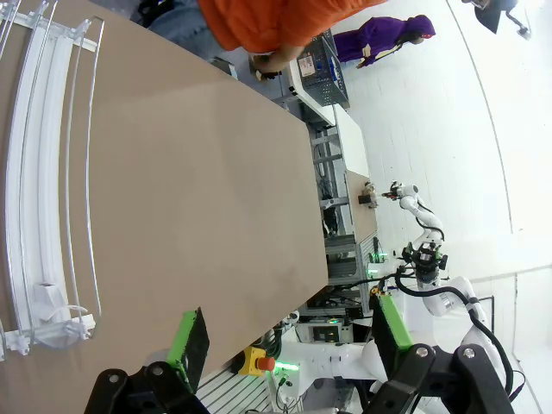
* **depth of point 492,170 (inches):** 146
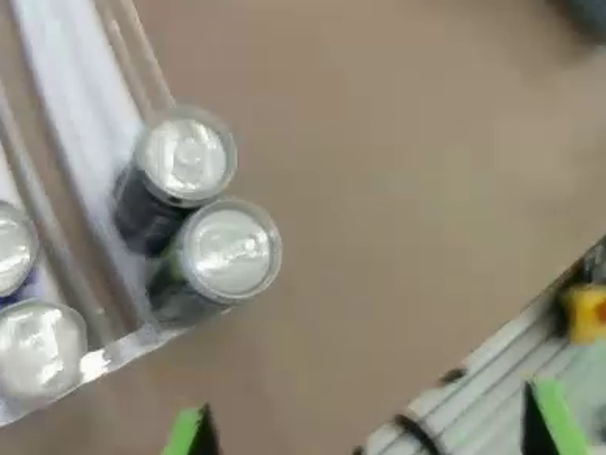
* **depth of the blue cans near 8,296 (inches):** 10
